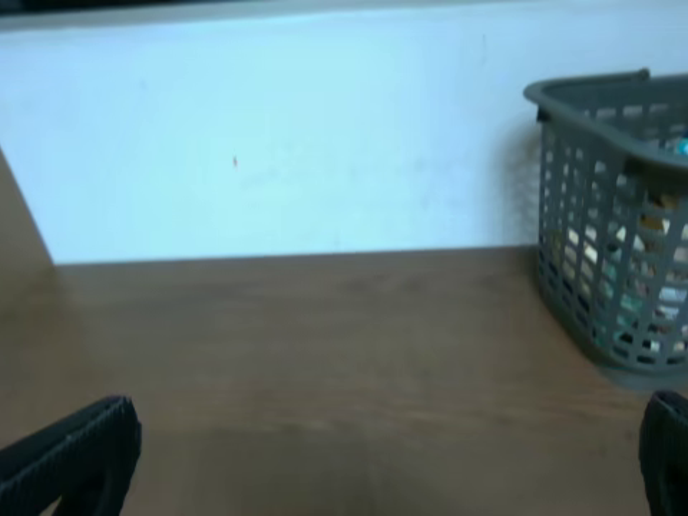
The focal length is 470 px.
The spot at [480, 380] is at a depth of 52.3 centimeters.
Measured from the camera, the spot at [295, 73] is 63.5 centimeters away.
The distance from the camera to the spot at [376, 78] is 63.3 centimeters.
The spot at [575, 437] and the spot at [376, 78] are 49.7 centimeters apart.
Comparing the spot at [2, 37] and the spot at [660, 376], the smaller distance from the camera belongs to the spot at [660, 376].
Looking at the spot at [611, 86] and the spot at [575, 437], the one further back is the spot at [611, 86].
